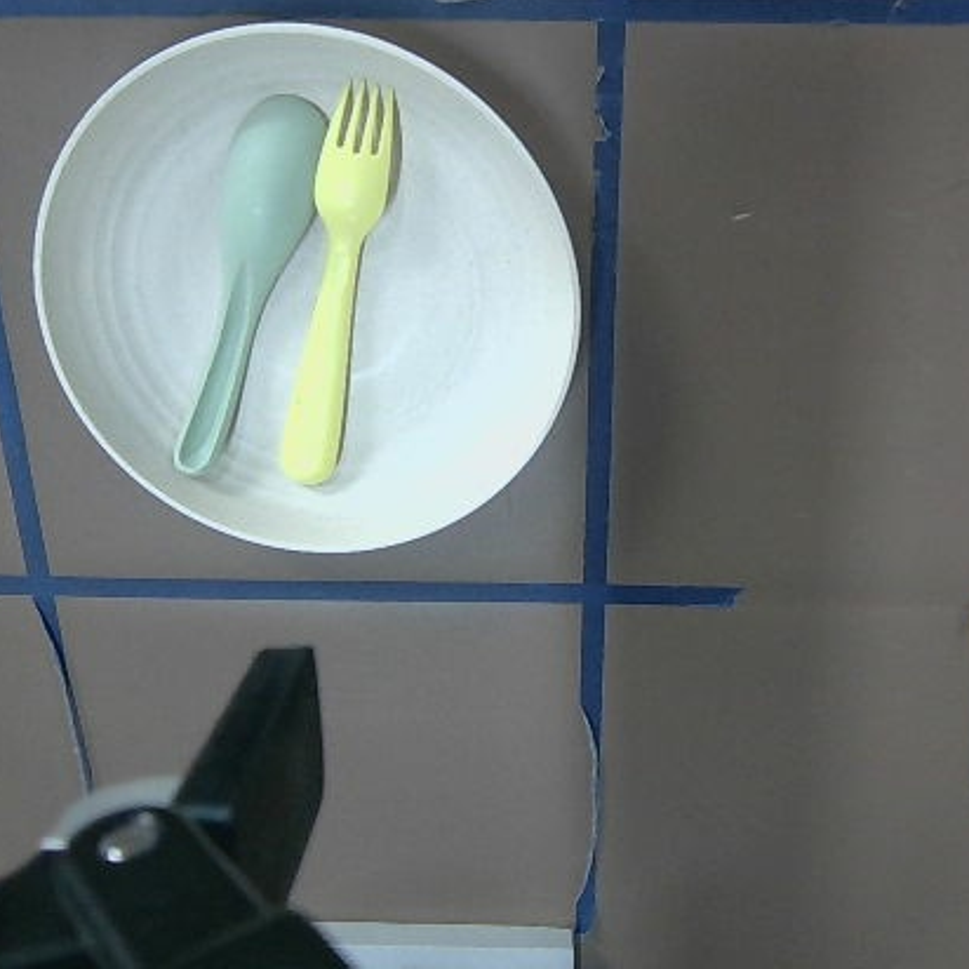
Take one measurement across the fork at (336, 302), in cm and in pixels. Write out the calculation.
True size ≈ 15.4 cm
Opposite edges: (314, 482), (365, 83)
Size in the image = √((365 - 314)² + (482 - 83)²) = 402 px
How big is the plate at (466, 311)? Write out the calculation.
True size ≈ 19.5 cm
Opposite edges: (108, 91), (502, 485)
Size in the image = √((502 - 108)² + (485 - 91)²) = 557 px
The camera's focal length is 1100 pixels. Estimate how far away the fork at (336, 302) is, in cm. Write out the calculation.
Depth = focal length × true size / size in the image = 1100 × 15.4 / 402 = 42.1 cm
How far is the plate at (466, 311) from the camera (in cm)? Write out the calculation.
Depth = focal length × true size / size in the image = 1100 × 19.5 / 557 = 38.5 cm
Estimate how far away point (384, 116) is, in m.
0.39
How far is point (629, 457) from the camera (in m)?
0.45
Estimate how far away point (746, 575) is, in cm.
46.5
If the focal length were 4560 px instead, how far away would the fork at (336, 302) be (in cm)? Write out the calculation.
Depth = focal length × true size / size in the image = 4560 × 15.4 / 402 = 174.7 cm
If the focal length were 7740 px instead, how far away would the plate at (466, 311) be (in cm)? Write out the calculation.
Depth = focal length × true size / size in the image = 7740 × 19.5 / 557 = 271.0 cm
